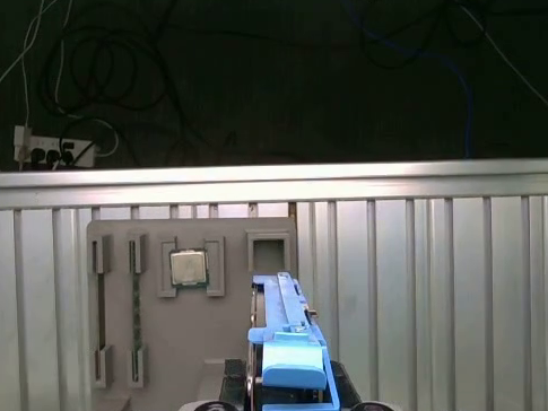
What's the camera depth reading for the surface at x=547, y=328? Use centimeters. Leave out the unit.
47.0
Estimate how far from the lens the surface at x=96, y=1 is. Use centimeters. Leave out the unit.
125.6
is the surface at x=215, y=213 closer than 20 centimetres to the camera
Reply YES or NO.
NO.
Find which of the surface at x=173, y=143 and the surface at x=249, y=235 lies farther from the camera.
surface at x=173, y=143
